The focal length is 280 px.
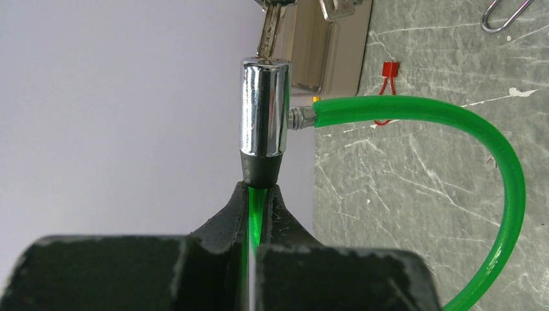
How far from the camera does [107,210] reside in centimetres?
72.3

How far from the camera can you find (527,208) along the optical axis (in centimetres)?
36.8

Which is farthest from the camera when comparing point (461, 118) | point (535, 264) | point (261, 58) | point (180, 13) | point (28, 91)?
point (180, 13)

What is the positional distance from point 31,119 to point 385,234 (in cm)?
87.3

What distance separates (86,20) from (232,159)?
519 millimetres

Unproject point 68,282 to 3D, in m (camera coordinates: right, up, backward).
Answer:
(-0.023, -0.014, -0.031)

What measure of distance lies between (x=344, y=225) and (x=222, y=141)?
41.9 cm

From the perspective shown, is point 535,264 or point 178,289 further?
point 535,264

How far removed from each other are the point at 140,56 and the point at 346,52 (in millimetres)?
545

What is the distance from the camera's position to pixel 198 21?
812mm

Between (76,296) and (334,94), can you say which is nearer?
(76,296)

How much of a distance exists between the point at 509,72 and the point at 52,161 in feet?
3.089

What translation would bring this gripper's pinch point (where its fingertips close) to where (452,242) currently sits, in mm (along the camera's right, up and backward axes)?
(304, -125, -313)

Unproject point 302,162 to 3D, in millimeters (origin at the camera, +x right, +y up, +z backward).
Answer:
(92, -18, -916)

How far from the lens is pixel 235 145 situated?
2.762ft

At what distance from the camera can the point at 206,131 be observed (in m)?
0.813

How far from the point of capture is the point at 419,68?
545 mm

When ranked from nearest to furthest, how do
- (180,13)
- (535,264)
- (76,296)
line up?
(76,296)
(535,264)
(180,13)

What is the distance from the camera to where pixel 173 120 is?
782 mm

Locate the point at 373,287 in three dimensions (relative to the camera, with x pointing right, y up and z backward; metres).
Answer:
(0.011, -0.015, -0.031)

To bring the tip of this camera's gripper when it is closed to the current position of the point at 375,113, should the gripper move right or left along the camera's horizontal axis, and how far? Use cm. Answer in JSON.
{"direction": "right", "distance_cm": 5.4}

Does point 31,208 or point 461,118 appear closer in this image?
point 461,118

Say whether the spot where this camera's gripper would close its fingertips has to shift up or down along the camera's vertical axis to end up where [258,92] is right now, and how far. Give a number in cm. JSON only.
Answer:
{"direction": "up", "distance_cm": 4.3}

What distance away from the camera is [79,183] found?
2.312 ft

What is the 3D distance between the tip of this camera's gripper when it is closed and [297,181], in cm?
76.5

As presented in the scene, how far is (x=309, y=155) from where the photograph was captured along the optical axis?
0.926 m

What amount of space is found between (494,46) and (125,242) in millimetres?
549
